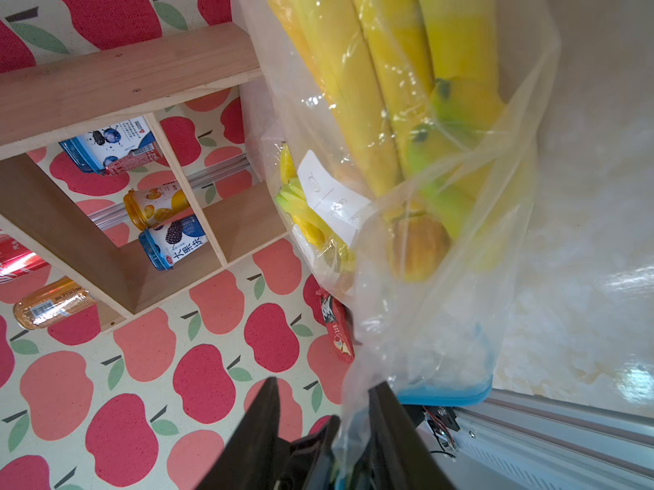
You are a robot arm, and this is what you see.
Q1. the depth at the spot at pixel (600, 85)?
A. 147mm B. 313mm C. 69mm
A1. A.

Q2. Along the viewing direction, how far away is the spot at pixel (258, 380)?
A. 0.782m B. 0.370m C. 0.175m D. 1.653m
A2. A.

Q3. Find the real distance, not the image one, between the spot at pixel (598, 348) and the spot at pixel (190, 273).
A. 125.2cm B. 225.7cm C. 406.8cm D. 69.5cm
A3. D.

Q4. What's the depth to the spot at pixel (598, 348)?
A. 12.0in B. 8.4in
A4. B.

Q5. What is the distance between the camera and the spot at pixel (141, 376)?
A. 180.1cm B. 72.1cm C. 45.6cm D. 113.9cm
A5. B.

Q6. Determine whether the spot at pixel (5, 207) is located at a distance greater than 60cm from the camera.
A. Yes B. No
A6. B.

